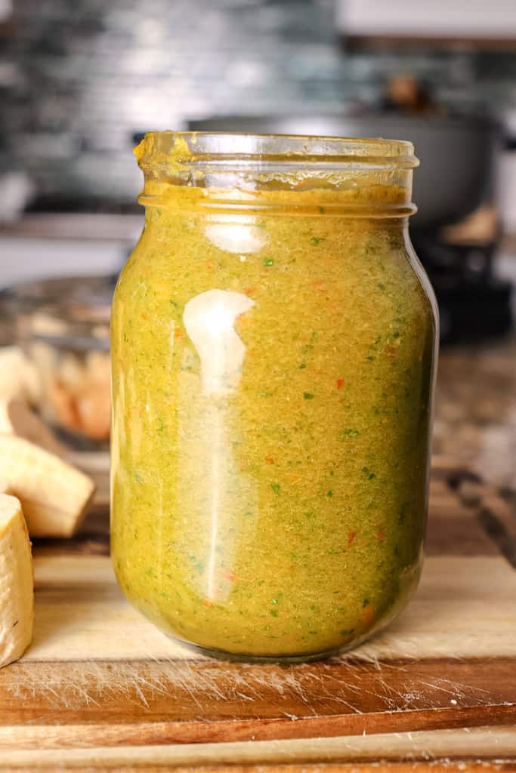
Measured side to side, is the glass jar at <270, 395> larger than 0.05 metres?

Yes.

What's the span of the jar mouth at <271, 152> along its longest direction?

0.070 metres.

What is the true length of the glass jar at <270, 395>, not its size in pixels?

0.134 metres.

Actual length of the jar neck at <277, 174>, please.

0.068 metres.

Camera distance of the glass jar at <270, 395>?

0.318 metres.

